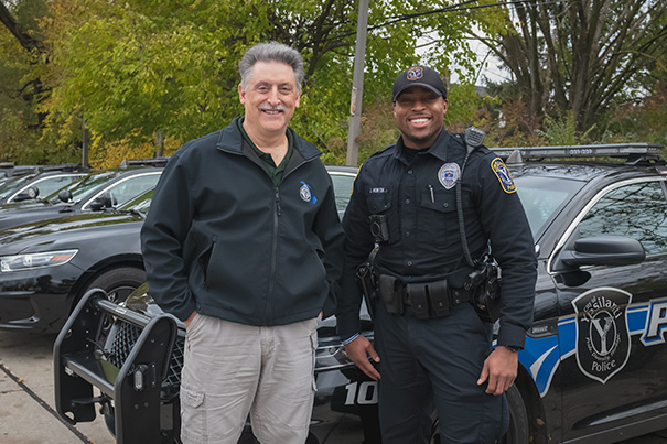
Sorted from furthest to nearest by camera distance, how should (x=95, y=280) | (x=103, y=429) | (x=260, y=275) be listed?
(x=95, y=280)
(x=103, y=429)
(x=260, y=275)

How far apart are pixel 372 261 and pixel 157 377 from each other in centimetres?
93

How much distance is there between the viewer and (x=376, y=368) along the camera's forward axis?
2899 millimetres

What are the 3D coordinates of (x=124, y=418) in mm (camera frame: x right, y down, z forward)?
(-751, 705, 2721)

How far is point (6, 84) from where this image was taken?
109 ft

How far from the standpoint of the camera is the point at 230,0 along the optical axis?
14.1 metres

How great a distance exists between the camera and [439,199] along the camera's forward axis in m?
2.71

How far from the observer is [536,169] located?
13.1ft

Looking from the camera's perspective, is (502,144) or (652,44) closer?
(502,144)

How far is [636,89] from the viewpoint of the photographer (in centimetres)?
2582

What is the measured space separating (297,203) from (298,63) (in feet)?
1.63

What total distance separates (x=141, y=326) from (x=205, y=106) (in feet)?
41.1

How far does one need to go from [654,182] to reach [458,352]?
1.82 m

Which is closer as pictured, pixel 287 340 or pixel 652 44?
pixel 287 340

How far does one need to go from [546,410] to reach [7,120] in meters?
32.9

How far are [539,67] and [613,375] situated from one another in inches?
765

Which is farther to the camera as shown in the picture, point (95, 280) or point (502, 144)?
point (502, 144)

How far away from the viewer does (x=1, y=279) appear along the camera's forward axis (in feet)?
19.4

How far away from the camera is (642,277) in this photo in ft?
11.7

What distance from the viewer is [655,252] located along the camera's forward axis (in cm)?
370

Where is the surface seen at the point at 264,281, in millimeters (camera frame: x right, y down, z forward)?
(-229, 197, 2498)

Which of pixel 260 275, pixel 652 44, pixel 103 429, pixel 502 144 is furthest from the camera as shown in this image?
pixel 652 44

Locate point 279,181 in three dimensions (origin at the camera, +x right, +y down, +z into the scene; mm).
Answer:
(-184, -139, 2589)
